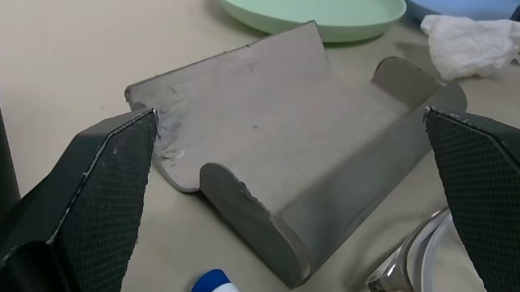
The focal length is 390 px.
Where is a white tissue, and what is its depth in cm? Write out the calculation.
Pixel: (468, 47)
Opposite edges: (482, 76), (486, 20)
Apparent span = √((486 - 482)² + (76 - 20)²) = 56 px
True span ≈ 4.2 cm
Distance = focal length × true span / apparent span = 390 × 4.2 / 56 = 29.2 cm
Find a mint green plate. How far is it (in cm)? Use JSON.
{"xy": [358, 9], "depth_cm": 39.5}
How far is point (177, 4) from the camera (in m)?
0.40
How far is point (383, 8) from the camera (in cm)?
38.7
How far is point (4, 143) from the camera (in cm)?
11.7
